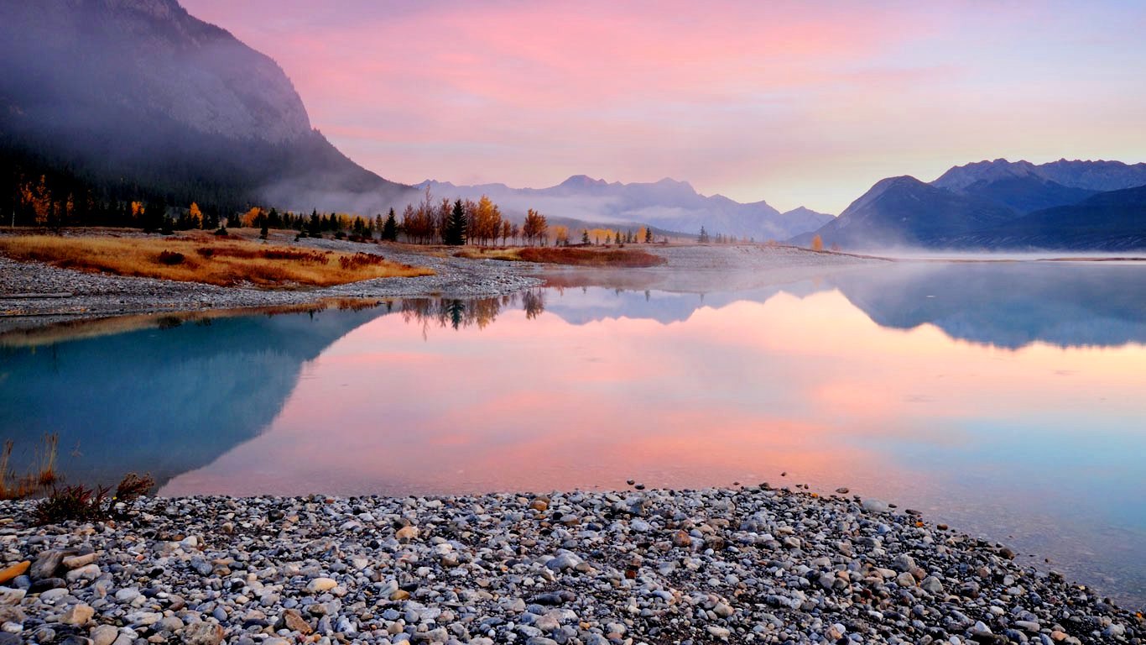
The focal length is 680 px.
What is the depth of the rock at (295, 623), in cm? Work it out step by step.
Edges: (284, 610), (306, 635)
Actual size ≈ 36.8 cm
Size in pixels = sqrt((306 - 284)^2 + (635 - 610)^2) = 33 px
Distance = focal length * actual size / size in pixels = 680 * 36.8 / 33 = 758.3 cm
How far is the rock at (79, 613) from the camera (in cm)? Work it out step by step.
Edges: (60, 616), (93, 616)
Actual size ≈ 34.1 cm
Size in pixels = 93 - 60 = 33 px
Distance = focal length * actual size / size in pixels = 680 * 34.1 / 33 = 702.7 cm
